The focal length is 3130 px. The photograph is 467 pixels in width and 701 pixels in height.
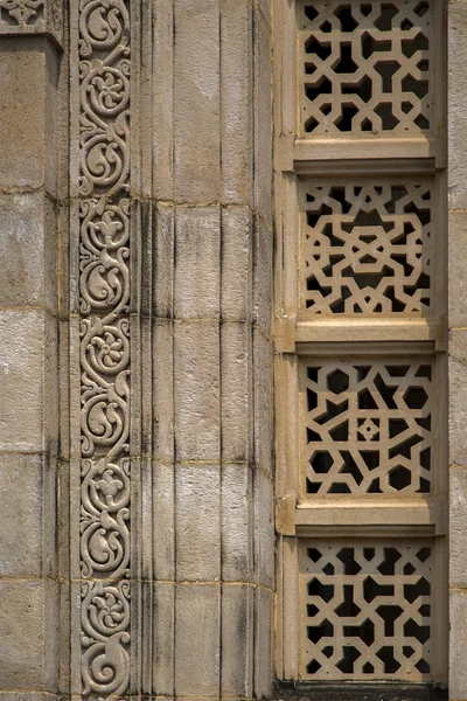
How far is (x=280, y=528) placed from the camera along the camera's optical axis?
17.1m

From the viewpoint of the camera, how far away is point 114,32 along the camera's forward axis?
1673 centimetres

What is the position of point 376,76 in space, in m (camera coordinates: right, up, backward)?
(0.80, 1.53, -17.50)

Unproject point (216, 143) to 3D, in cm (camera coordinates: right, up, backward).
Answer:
(-9, 110, -1662)

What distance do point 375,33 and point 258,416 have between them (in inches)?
95.7

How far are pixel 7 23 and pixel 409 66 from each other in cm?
241

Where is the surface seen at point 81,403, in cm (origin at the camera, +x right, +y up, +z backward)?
(-80, -28, -1642)

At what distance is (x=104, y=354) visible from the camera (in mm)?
16406

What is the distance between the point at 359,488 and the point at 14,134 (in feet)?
8.93

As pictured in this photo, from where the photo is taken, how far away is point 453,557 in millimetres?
16219

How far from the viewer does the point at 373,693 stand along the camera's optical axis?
16734 mm

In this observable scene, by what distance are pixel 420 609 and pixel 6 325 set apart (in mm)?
2765

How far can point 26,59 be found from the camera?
1648 cm

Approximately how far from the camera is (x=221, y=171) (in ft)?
54.4

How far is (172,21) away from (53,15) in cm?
65

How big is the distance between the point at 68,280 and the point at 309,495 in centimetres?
188

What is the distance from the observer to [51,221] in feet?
54.2

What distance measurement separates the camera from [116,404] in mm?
16359
